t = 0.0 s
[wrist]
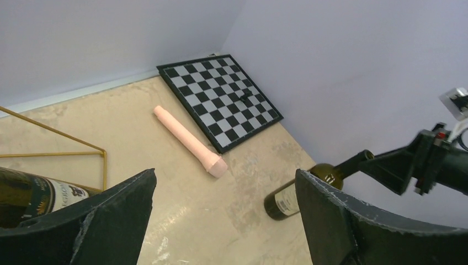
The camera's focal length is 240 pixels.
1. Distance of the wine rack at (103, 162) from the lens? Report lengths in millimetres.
482 mm
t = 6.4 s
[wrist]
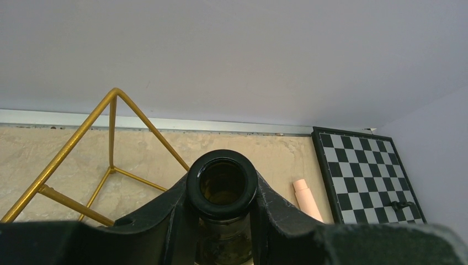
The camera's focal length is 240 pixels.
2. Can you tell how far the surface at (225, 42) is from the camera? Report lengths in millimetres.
307 mm
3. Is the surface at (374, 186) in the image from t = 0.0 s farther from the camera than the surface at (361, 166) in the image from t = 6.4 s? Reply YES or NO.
YES
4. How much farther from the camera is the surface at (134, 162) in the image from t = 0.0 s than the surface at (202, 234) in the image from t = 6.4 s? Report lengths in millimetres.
395 mm
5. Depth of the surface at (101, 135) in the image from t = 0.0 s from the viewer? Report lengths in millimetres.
512 mm
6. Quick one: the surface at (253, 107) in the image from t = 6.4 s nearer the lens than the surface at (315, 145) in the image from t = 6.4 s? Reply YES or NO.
YES
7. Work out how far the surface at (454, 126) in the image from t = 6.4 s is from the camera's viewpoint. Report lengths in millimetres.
574 mm
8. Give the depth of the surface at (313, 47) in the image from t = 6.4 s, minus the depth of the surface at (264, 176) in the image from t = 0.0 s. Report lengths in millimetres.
-323 mm
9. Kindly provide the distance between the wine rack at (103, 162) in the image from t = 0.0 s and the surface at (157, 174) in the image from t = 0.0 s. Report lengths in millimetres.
110 mm
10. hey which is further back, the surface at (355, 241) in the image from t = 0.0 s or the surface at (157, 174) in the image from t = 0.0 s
the surface at (157, 174) in the image from t = 0.0 s
